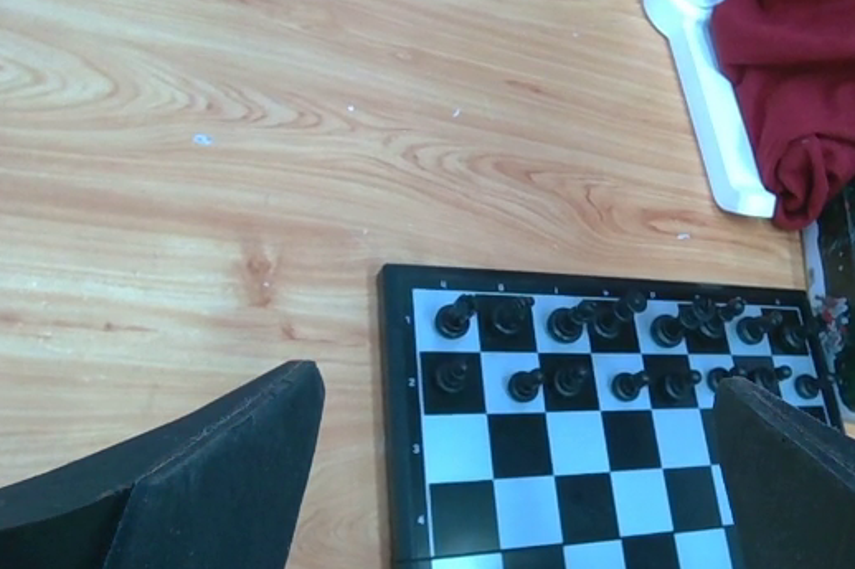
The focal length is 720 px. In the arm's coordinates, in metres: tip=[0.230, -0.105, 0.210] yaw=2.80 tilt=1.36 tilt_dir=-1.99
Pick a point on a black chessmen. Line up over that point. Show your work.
Black chessmen: pixel (562, 324)
Going straight down, the gripper lands at: (344, 528)
Offset right in the picture ≈ 0.094 m
Offset up in the picture ≈ 0.108 m
Picture right, in the arm's axes = (cos(yaw), sin(yaw)) = (cos(2.80), sin(2.80)) = (-0.942, 0.335)
Picture up, in the arm's axes = (-sin(yaw), cos(yaw)) = (-0.335, -0.942)
Move = offset right × picture right + offset up × picture up = 0.094 × (-0.942, 0.335) + 0.108 × (-0.335, -0.942) = (-0.125, -0.070) m
Goal = tip + move = (0.230, -0.105) + (-0.125, -0.070) = (0.105, -0.175) m
Distance to move = √((-0.125)² + (-0.070)²) = 0.143 m
Already lined up (within 0.02 m)? 0.143 ≥ 0.02, so no
